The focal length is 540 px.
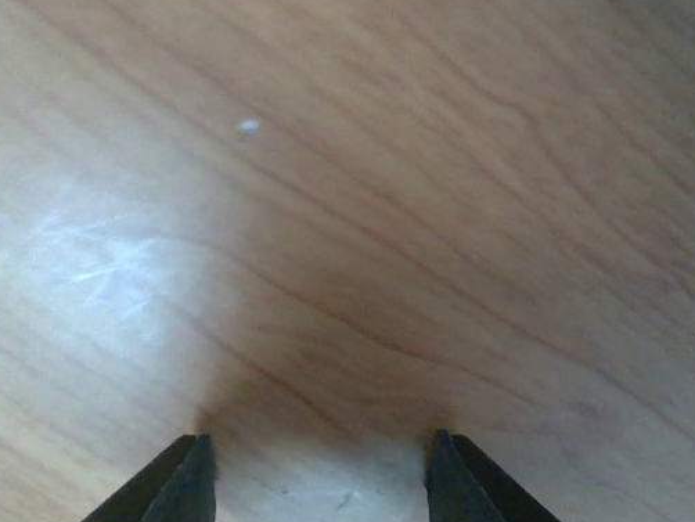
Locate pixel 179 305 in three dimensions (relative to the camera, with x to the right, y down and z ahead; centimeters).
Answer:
(-2.8, 0.7, 8.8)

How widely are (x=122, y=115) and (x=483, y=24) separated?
5.5 cm

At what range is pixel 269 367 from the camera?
92 millimetres

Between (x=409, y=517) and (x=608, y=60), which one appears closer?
(x=608, y=60)

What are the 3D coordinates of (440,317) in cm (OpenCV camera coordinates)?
(1.5, 0.9, 9.0)

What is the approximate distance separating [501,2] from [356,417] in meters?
0.07

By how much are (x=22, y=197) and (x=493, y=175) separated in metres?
0.07

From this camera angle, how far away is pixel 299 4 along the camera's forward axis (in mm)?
77

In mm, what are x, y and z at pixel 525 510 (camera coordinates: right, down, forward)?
(21, 30, 66)

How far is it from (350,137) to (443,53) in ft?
0.06

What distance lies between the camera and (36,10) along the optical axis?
7.6cm

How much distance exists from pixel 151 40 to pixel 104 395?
0.06 m

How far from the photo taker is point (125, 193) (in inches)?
3.28

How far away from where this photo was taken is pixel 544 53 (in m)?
0.08

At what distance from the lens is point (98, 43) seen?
0.255ft

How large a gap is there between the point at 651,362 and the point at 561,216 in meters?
0.03

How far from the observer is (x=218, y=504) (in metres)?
0.10

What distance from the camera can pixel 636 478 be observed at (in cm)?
9.9

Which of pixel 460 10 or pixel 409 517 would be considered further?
pixel 409 517

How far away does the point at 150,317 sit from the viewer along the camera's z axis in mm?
89
